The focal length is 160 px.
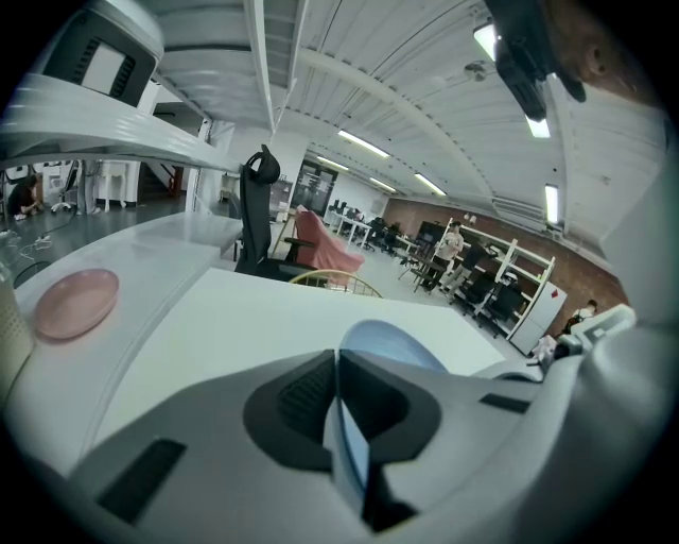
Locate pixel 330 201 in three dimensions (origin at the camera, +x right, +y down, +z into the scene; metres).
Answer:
(-0.224, -2.304, 4.956)

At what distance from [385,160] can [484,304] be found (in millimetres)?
4676

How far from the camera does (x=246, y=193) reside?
55.7 centimetres

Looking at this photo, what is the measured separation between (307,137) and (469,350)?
18.503 ft

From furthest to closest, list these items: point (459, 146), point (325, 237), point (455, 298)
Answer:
point (455, 298)
point (459, 146)
point (325, 237)

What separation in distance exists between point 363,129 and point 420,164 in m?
1.759

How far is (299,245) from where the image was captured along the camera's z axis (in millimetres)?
1206

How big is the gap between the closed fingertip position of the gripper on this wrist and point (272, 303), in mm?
213

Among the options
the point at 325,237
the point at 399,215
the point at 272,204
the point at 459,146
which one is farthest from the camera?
the point at 399,215

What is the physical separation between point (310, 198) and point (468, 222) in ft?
16.356

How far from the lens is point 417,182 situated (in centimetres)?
468.1

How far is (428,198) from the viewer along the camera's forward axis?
485.1 cm

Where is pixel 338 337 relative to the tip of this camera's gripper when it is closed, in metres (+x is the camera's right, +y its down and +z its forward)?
(-0.005, 0.057, 0.152)

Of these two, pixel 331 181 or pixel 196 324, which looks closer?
pixel 196 324

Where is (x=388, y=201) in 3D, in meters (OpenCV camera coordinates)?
(1.823, -2.523, 5.293)

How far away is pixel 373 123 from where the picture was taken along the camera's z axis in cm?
253.3

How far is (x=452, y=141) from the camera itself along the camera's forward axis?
2.033 meters

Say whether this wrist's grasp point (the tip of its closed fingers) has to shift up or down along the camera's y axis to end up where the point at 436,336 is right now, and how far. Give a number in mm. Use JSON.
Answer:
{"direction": "down", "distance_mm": 105}

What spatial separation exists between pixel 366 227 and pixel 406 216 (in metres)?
1.707

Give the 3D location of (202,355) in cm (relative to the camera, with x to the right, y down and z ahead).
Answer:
(-16.3, 10.0, 14.7)

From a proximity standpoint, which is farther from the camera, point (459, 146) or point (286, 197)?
point (286, 197)

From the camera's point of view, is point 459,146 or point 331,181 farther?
point 331,181

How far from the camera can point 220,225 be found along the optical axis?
3.222 feet

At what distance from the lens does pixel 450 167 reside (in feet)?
9.604

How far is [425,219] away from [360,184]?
2.515 metres

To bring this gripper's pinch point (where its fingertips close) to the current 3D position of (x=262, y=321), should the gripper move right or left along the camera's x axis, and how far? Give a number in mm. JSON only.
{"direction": "left", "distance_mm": 126}

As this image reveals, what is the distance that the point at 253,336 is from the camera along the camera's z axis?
0.204 metres
